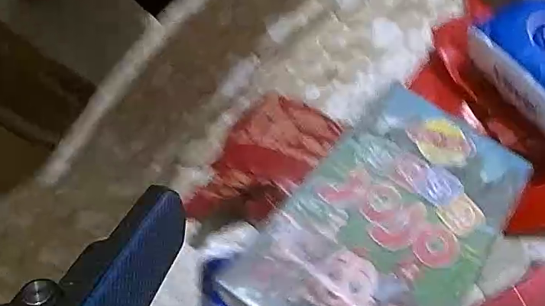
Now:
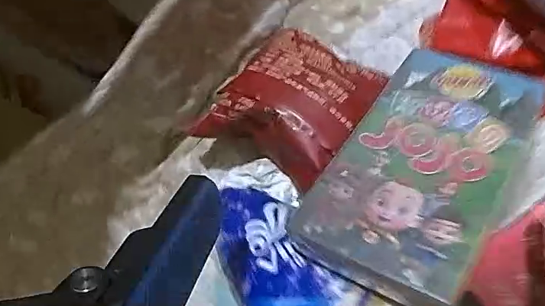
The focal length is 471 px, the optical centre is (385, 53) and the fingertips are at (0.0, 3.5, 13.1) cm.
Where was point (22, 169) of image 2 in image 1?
out of view
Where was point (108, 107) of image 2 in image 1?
[68, 178]
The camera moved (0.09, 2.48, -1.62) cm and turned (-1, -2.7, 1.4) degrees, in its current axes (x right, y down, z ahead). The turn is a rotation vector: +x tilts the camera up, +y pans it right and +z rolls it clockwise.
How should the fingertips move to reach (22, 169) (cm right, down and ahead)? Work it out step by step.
In image 1: out of view, so can't triangulate
Depth ≈ 15.8 cm
Right of the camera ≈ -16.1 cm
Down from the camera ≈ 5.1 cm
Offset = (right, down, depth) - fingertips = (-16.1, 5.1, 15.8) - (0.0, 3.5, 13.1) = (-16.1, 1.6, 2.7) cm
Is that point where the fingertips would close? no
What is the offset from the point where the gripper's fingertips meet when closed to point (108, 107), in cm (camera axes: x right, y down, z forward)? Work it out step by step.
In image 1: (68, 178)
Lens distortion: too large to triangulate
Depth ≈ 16.4 cm
Right of the camera ≈ -11.1 cm
Down from the camera ≈ 2.2 cm
Offset = (right, down, depth) - fingertips = (-11.1, 2.2, 16.4) - (0.0, 3.5, 13.1) = (-11.1, -1.3, 3.3) cm
Is that point where the fingertips would close? no
